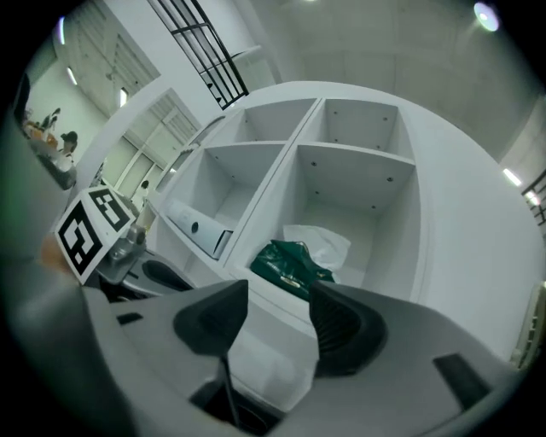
Which of the two, the surface at column 328, row 267 or the surface at column 220, row 151, is further from the camera? Reply in plain English. Looking at the surface at column 328, row 267 and the surface at column 220, row 151, the one further back is the surface at column 220, row 151.
the depth at the green pack near column 291, row 265? No need to be exact. Reply in plain English. Measured from the camera, the green pack near column 291, row 265 is 20 centimeters away.
Of the two, the surface at column 241, row 200 and the surface at column 302, row 244, which one is farther back? Reply in plain English. Ranking the surface at column 241, row 200 and the surface at column 302, row 244 by depth, the farther comes out as the surface at column 241, row 200.
distance camera the surface at column 180, row 287
No need to be exact. Reply in plain English. The distance between the camera and the surface at column 180, row 287 comes out to 13 centimeters.
